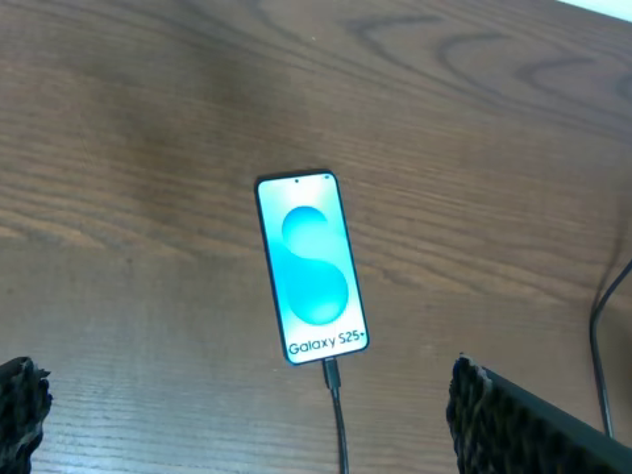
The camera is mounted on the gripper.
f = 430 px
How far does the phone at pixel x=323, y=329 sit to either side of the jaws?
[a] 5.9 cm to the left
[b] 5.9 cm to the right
b
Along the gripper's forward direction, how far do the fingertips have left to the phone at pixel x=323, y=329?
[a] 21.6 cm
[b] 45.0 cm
a
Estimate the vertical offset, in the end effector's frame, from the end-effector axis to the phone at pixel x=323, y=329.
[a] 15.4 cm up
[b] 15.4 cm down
b
